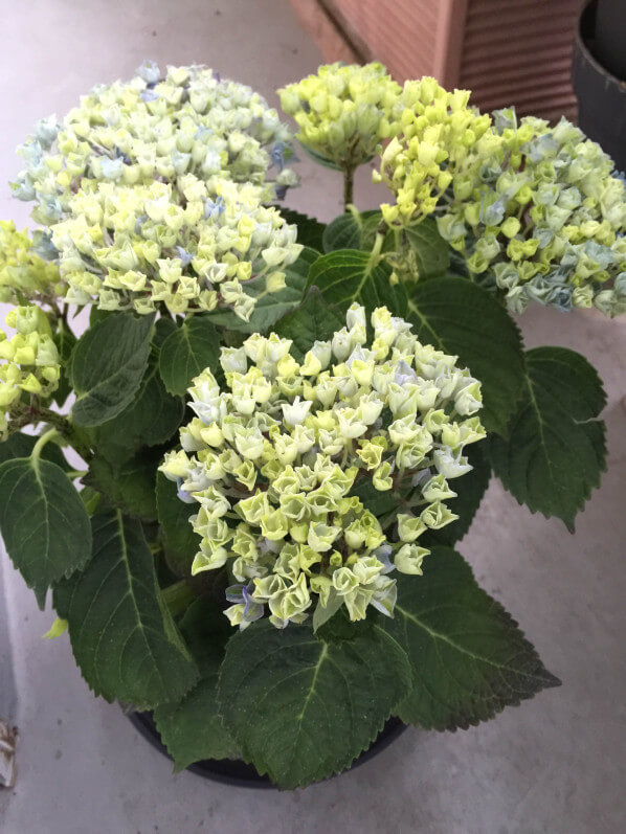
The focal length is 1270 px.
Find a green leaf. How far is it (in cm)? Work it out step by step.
Location: (124, 621)
Edges: (94, 518), (149, 708)
Apparent size = √((149 - 94)² + (708 - 518)²) = 198 px
Real size ≈ 11.5 cm
Distance = focal length × real size / apparent size = 1270 × 11.5 / 198 = 73.8 cm
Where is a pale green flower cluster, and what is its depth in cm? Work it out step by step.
Location: (321, 467)
Edges: (227, 614), (428, 347)
Apparent size = √((428 - 227)² + (614 - 347)²) = 334 px
Real size ≈ 15.8 cm
Distance = focal length × real size / apparent size = 1270 × 15.8 / 334 = 60.1 cm
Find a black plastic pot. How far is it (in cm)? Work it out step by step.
Location: (244, 769)
Edges: (156, 748), (403, 731)
Apparent size = √((403 - 156)² + (748 - 731)²) = 248 px
Real size ≈ 17.1 cm
Distance = focal length × real size / apparent size = 1270 × 17.1 / 248 = 87.6 cm
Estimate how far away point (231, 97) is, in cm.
75.4
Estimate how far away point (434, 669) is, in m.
0.714
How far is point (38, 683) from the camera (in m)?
0.983
